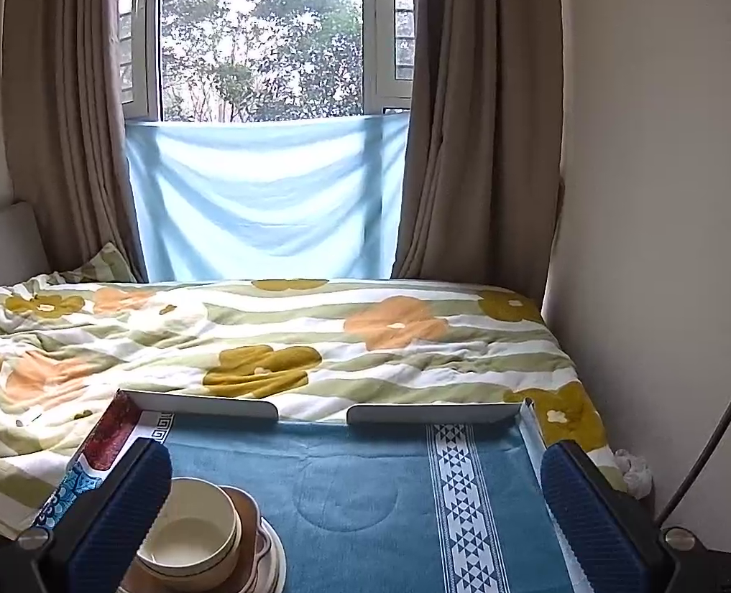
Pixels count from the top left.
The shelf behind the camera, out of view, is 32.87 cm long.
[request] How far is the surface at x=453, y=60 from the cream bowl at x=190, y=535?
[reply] 4.8 ft or so.
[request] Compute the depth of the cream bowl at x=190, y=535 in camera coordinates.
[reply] Around 1.3 ft.
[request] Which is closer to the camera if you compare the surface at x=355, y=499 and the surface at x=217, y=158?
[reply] It's the surface at x=355, y=499.
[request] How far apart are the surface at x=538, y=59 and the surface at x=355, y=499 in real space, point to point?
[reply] Close to 4.8 ft.
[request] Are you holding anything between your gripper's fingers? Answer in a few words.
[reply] No, nothing is held.
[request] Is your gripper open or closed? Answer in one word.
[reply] Open
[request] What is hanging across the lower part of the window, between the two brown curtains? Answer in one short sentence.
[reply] It is a light blue cloth.
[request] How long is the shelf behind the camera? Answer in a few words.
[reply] 32.87 cm
